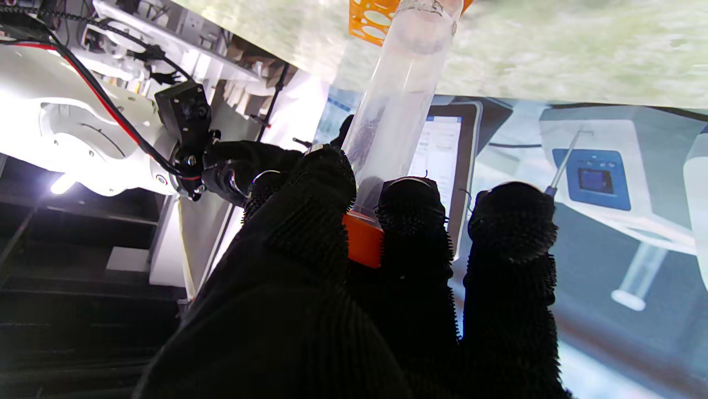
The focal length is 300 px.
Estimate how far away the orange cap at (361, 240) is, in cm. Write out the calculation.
True size ~ 2.0 cm
Opposite edges: (359, 263), (364, 215)
Apparent size = sqrt((364 - 359)**2 + (263 - 215)**2) = 48 px
Depth = focal length * true size / apparent size = 300 * 2.0 / 48 = 12.5 cm
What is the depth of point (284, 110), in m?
1.333
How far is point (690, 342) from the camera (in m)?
0.395
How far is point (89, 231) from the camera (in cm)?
372.2
